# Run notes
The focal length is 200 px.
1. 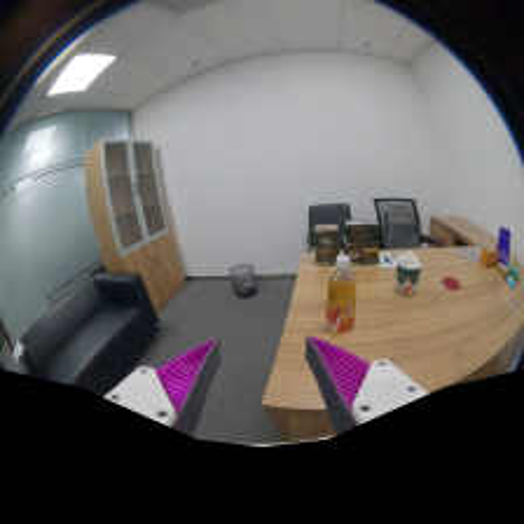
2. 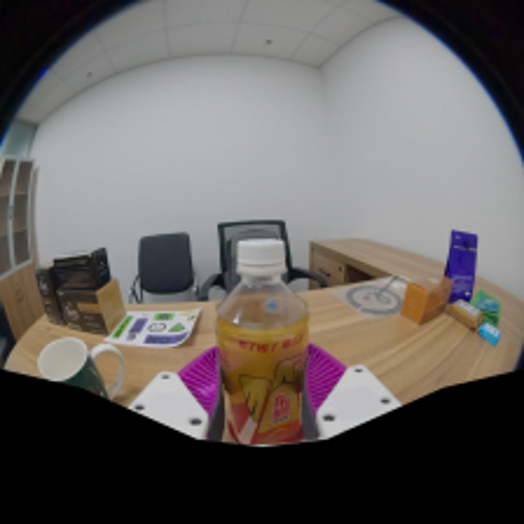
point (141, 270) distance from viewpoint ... 3.8ft
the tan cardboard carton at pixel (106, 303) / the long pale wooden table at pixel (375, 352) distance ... 1.6ft
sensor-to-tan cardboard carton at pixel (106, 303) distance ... 1.0ft
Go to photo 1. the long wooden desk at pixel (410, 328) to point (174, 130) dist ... 8.0ft
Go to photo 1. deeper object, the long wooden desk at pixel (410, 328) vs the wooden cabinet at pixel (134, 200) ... The wooden cabinet
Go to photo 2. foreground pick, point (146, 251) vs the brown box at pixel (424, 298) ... The brown box at pixel (424, 298)
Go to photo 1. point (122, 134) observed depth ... 5.2ft
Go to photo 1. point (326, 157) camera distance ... 5.2ft
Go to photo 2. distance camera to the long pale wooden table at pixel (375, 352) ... 0.8ft
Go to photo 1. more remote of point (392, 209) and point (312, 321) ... Point (392, 209)
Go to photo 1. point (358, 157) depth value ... 4.9ft
